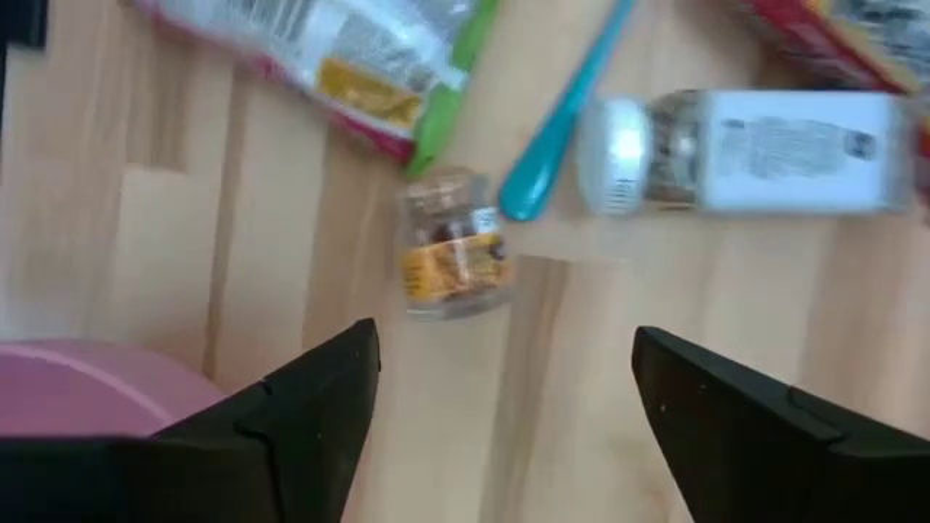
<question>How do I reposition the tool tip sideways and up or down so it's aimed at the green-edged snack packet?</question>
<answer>2.4 in left, 2.5 in up</answer>
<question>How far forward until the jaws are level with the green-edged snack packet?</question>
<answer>3.4 in</answer>
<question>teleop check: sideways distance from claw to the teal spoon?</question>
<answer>1.1 in right</answer>
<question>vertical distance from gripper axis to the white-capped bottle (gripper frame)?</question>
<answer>1.4 in up</answer>
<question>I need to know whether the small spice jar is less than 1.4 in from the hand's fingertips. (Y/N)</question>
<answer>N</answer>
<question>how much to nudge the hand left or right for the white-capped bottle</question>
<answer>3.5 in right</answer>
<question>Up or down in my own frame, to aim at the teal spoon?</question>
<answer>up</answer>
